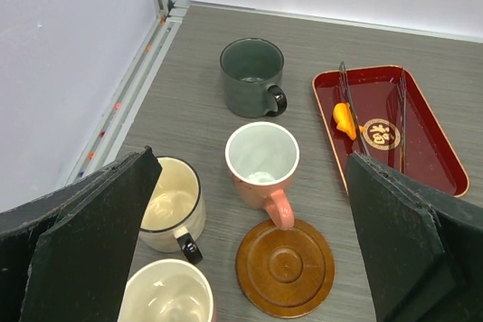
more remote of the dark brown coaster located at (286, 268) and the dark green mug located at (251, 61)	the dark green mug
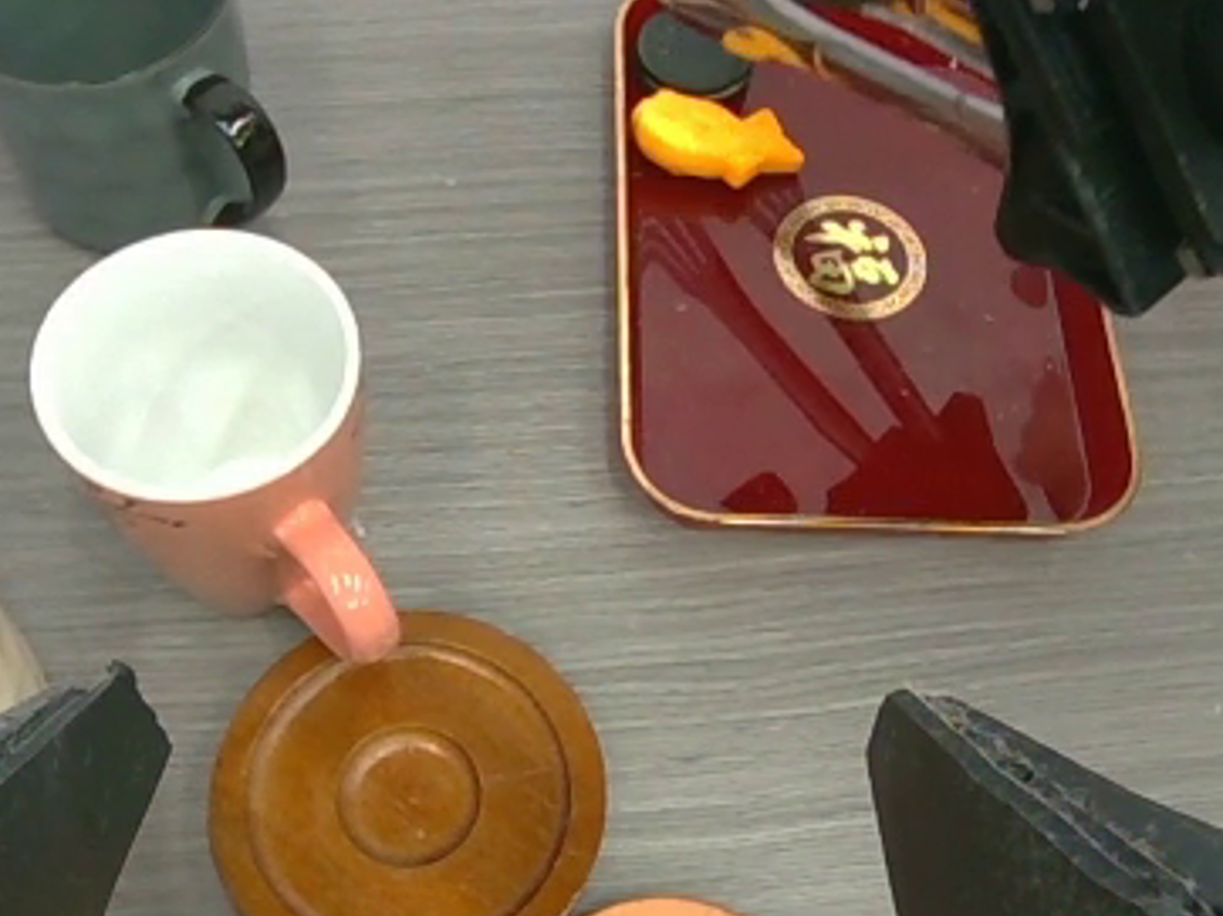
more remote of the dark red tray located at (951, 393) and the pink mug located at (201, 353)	the dark red tray
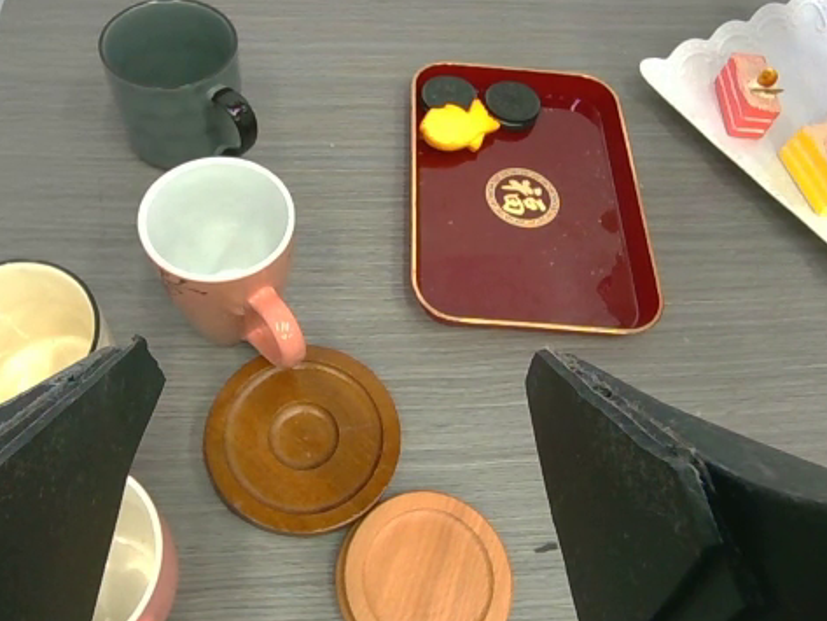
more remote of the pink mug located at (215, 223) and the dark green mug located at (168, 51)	the dark green mug
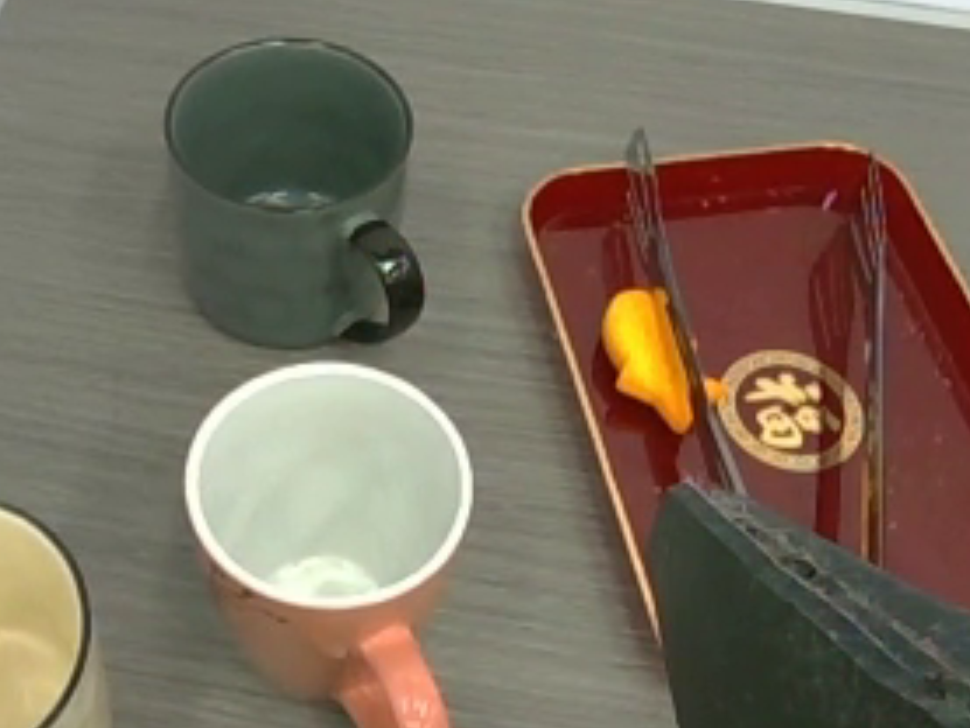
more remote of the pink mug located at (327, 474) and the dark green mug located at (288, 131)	the dark green mug
